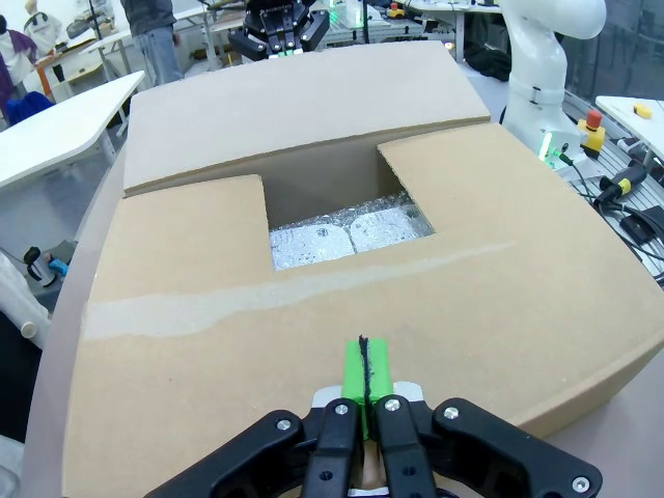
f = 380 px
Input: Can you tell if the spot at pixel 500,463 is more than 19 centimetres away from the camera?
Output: No.
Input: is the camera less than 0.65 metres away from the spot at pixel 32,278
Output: No.
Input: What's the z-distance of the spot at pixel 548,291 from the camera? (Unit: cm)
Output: Roughly 18.1 centimetres.
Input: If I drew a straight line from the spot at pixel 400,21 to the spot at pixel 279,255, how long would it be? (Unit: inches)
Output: Roughly 82.3 inches.
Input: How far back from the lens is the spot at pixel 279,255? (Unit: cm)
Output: Roughly 26.2 centimetres.
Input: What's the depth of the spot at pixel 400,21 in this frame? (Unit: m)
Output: Roughly 1.824 metres.
